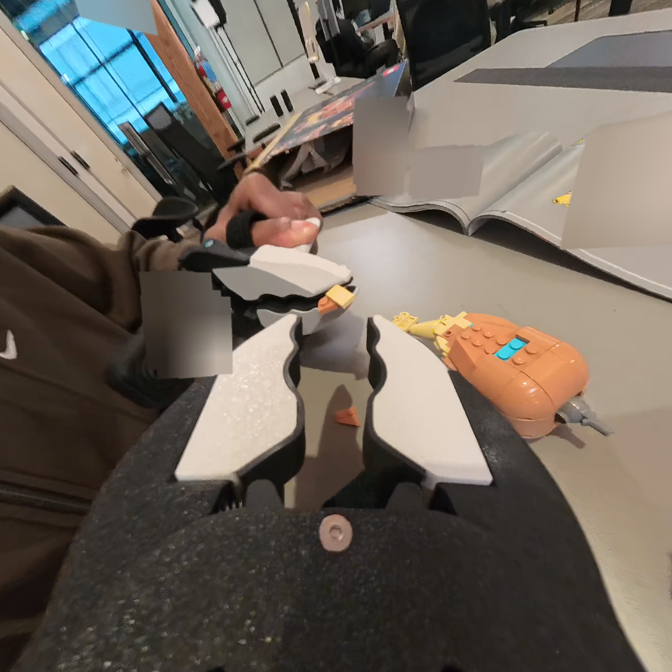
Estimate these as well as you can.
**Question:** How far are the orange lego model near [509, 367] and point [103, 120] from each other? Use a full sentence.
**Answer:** The distance of the orange lego model near [509, 367] from point [103, 120] is about 571.3 centimetres.

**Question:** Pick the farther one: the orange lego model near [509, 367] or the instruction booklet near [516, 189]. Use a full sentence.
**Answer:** Between the orange lego model near [509, 367] and the instruction booklet near [516, 189], the object deeper in the scene is the instruction booklet.

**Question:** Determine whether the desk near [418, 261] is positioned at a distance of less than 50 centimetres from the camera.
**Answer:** Yes.

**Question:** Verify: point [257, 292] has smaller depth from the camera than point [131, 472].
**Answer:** No.

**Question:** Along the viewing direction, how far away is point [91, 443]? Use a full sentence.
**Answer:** The picture puts point [91, 443] at a depth of 19.9 centimetres.

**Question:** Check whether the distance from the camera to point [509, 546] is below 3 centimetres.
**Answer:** No.

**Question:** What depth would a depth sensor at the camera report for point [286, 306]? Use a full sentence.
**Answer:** The picture puts point [286, 306] at a depth of 17.9 centimetres.

